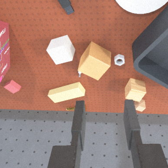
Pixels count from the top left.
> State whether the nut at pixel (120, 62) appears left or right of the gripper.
Right!
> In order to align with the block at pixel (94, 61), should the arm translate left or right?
Confirmed: left.
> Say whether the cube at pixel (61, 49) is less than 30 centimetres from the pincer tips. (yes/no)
Yes
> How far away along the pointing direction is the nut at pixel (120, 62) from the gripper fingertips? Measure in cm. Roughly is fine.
Roughly 20 centimetres ahead of the tips.
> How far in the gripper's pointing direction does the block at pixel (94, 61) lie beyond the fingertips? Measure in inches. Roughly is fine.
6 inches from the fingertips.
